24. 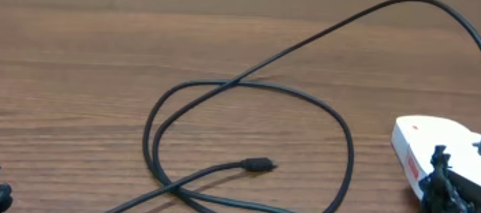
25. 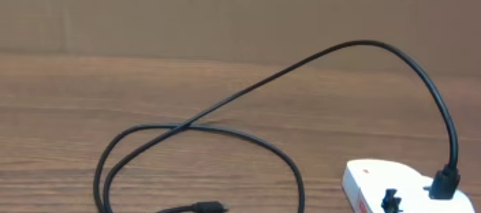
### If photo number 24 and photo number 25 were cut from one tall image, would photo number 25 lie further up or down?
Up

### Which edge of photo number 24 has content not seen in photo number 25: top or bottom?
Bottom

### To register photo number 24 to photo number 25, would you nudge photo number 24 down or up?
Down

